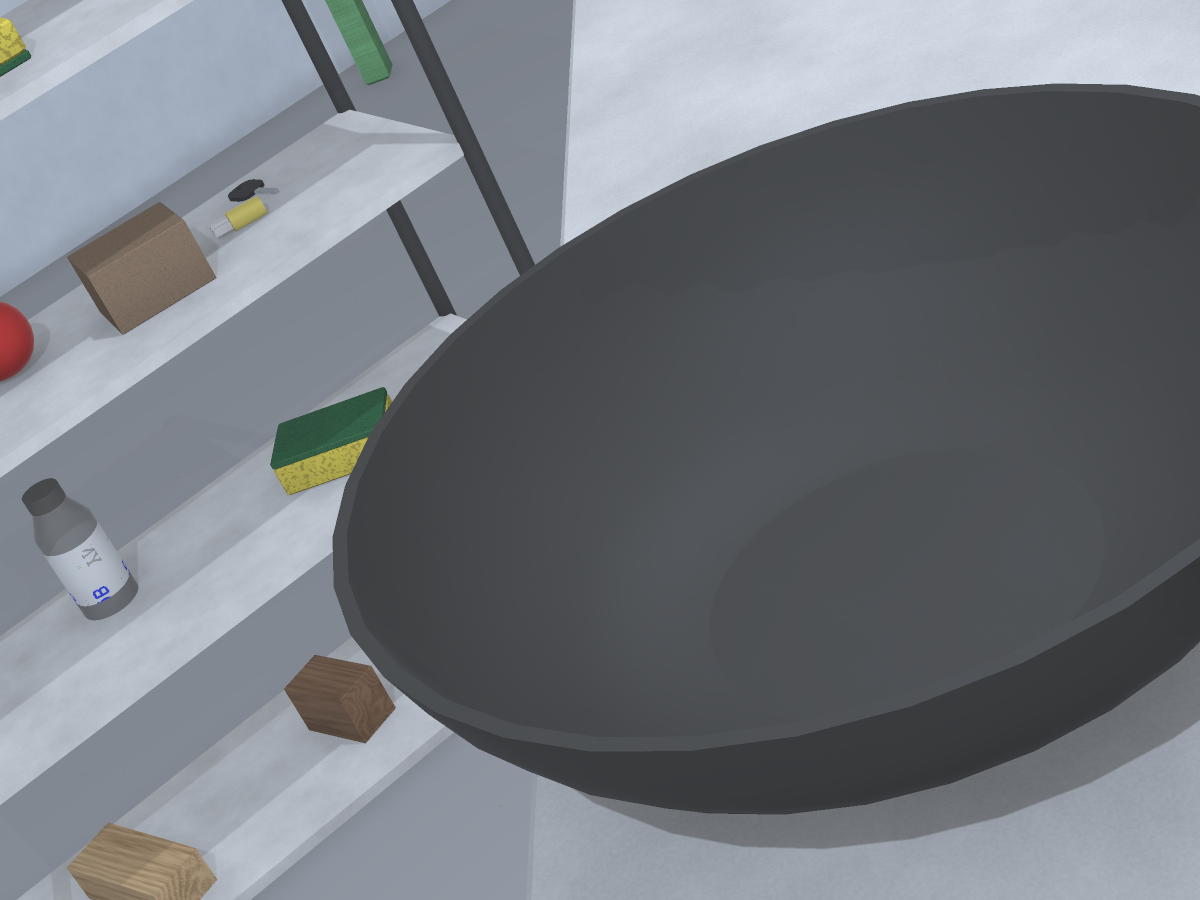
Along the camera's viewing axis, the bowl at [812, 464] is 44.1 cm out.
With the point at [948, 118] set to zero depth, the point at [330, 26] sits at 264.4 cm.
The point at [1053, 705] sits 30.2 cm from the camera.
